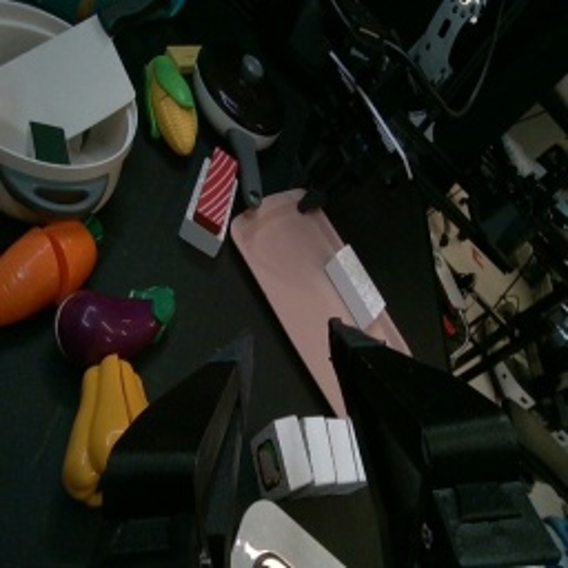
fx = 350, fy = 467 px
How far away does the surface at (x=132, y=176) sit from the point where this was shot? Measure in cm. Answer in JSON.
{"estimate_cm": 31.4}
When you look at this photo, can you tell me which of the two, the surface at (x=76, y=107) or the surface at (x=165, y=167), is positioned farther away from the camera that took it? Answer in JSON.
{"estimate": "surface at (x=165, y=167)"}
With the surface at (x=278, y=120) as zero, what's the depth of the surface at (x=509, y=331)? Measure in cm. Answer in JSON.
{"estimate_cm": 160.6}
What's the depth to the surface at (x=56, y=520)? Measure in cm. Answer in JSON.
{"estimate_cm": 18.9}
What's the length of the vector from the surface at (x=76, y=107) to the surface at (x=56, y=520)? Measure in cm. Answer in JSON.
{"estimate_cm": 21.1}
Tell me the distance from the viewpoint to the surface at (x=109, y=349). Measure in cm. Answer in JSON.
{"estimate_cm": 21.2}
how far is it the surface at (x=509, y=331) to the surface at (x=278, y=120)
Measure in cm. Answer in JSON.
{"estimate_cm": 211.5}
